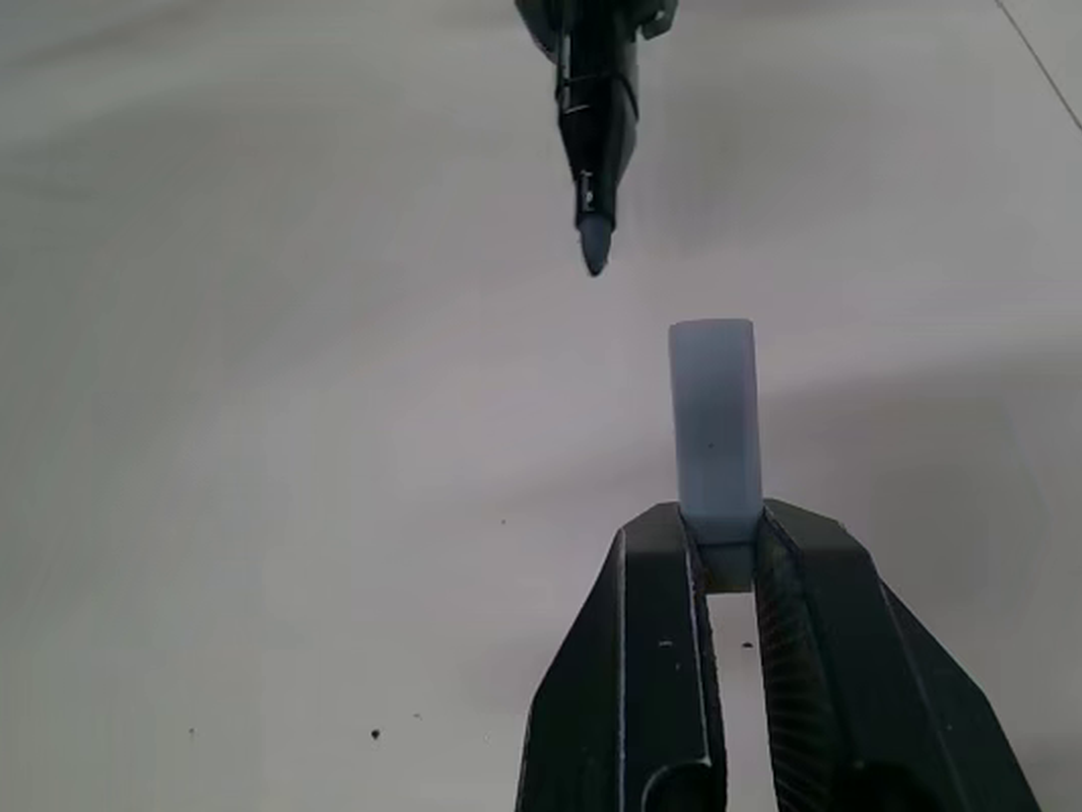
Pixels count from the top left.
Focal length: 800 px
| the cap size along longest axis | 1 inch. |
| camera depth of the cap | 4 inches. |
